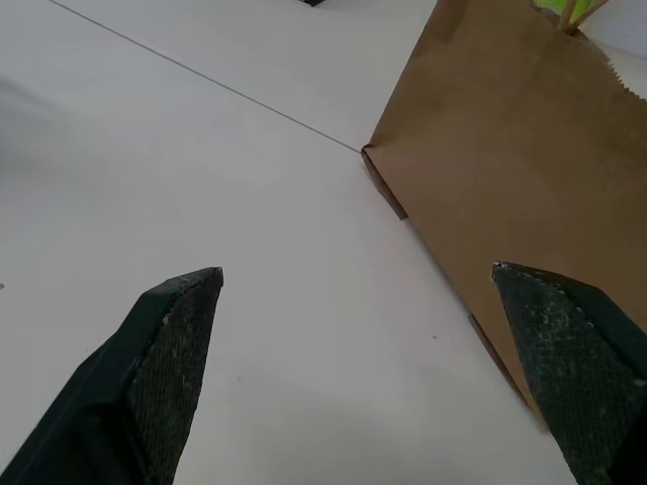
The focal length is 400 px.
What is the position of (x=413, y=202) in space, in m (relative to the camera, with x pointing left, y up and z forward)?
(-0.062, 0.025, 0.258)

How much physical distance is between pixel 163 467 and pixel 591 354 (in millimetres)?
75

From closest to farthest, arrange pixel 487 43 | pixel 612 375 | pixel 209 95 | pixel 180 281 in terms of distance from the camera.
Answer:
pixel 612 375
pixel 180 281
pixel 487 43
pixel 209 95

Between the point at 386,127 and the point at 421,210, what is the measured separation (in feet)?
0.216

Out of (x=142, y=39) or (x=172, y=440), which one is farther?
(x=142, y=39)

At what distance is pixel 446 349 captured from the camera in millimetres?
217

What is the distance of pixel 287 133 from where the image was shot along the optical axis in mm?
324

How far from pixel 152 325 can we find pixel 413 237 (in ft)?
0.742

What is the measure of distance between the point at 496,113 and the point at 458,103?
1.10 inches

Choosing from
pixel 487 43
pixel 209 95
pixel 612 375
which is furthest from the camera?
pixel 209 95

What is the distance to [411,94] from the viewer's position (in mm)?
252

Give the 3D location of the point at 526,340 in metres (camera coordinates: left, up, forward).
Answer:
(-0.046, -0.022, 0.087)

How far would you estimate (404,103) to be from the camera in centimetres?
25.8

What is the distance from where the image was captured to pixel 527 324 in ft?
0.283

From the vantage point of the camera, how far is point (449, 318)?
23.1cm

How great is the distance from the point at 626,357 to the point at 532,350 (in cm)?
2.4

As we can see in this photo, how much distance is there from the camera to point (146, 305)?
0.073 meters

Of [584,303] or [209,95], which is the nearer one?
[584,303]

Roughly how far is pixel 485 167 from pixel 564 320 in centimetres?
15.9

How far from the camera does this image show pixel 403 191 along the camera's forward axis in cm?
26.5

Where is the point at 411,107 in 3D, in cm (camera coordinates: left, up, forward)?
(-6.0, 8.6, 25.5)

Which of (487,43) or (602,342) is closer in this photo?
(602,342)

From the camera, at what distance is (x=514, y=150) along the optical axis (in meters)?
0.198
